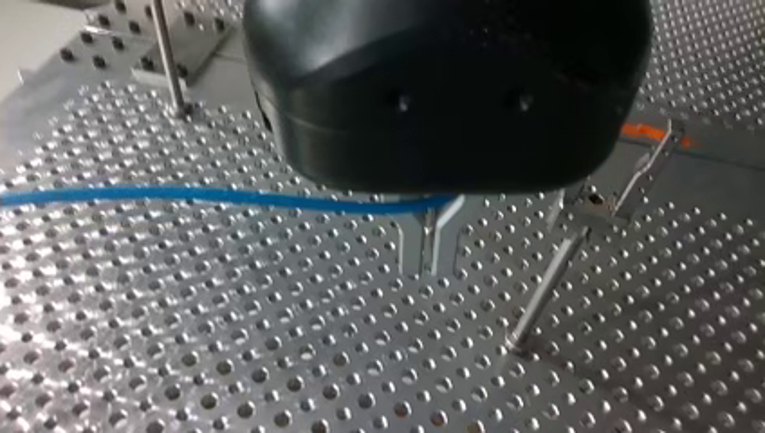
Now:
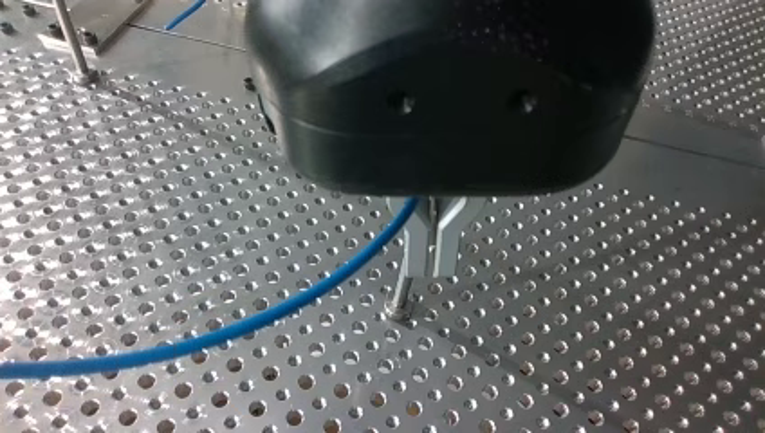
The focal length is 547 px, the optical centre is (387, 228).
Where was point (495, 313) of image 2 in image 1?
[616, 345]
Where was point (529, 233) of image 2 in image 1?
[636, 261]
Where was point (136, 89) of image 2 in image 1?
[230, 122]
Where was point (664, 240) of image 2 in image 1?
out of view
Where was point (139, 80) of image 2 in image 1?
[233, 112]
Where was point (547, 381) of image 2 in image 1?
[678, 415]
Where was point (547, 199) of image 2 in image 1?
[647, 225]
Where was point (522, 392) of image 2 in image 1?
[655, 427]
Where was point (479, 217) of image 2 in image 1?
[582, 246]
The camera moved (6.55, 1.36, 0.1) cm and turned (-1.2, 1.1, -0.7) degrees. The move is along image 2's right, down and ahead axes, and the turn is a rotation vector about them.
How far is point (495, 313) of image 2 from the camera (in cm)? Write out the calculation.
Match in image 1: (616, 345)
Lens distortion: small
With the camera's turn undone = (616, 345) rotated by (1.2, -1.1, 0.7) degrees = (601, 335)
Parallax in x = 601 - 495 = 106 px
Pixels from centre = 601 - 387 = 214 px
Depth = (focal length * move right - pixels from centre * move ahead) / parallax = (547 * 6.55 - 214 * 0.1) / 106 = (3582.85 - 21.4) / 106 = 3561.45 / 106 = 33.6 cm
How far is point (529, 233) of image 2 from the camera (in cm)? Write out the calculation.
Match in image 1: (636, 261)
Lens distortion: small
With the camera's turn undone = (636, 261) rotated by (1.2, -1.1, 0.7) degrees = (623, 252)
Parallax in x = 623 - 529 = 94 px
Pixels from centre = 623 - 387 = 236 px
Depth = (focal length * move right - pixels from centre * move ahead) / parallax = (547 * 6.55 - 236 * 0.1) / 94 = (3582.85 - 23.6) / 94 = 3559.25 / 94 = 37.9 cm
